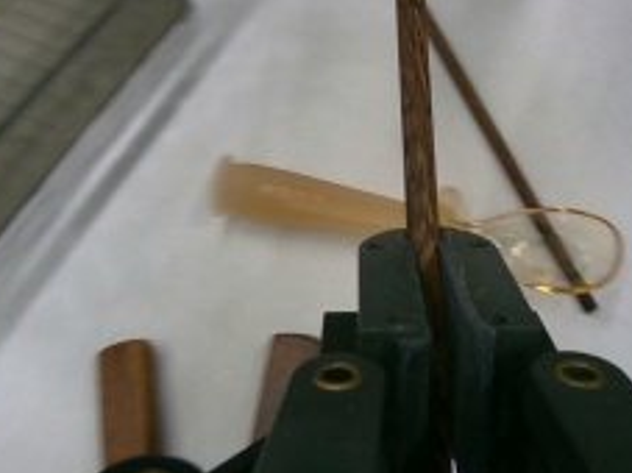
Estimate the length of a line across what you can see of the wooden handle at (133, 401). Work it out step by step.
Real size ≈ 1.5 cm
Endpoints: (101, 403), (154, 400)
Size in pixels = √((154 − 101)² + (403 − 400)²) = 53 px
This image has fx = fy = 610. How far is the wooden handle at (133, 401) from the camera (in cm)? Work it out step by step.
Depth = focal length × real size ÷ size in pixels = 610 × 1.5 ÷ 53 = 17.3 cm
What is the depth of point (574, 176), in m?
0.211
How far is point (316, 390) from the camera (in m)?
0.069
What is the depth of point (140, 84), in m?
0.234
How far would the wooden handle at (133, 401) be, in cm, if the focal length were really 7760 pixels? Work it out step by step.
Depth = focal length × real size ÷ size in pixels = 7760 × 1.5 ÷ 53 = 219.6 cm
